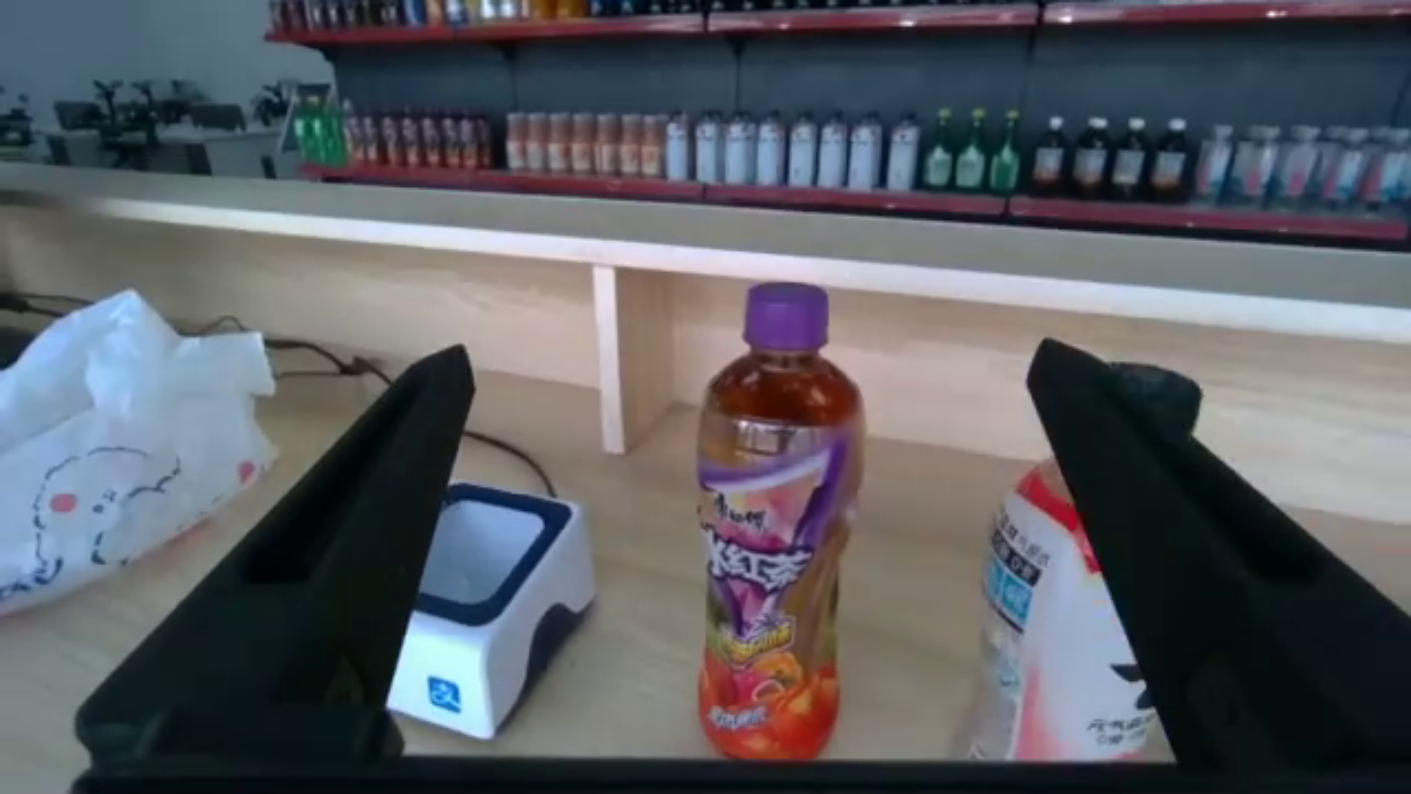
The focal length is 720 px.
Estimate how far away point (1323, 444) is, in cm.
46.5
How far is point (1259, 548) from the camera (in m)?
0.08
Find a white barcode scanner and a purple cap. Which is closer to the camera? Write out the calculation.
White barcode scanner: at (488, 607), depth ≈ 34.2 cm
Purple cap: at (785, 318), depth ≈ 23.4 cm
Comparison: 23.4 < 34.2
Closer to the camera: purple cap
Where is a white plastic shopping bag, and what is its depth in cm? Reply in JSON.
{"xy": [111, 451], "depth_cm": 44.6}
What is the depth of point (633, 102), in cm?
222.1
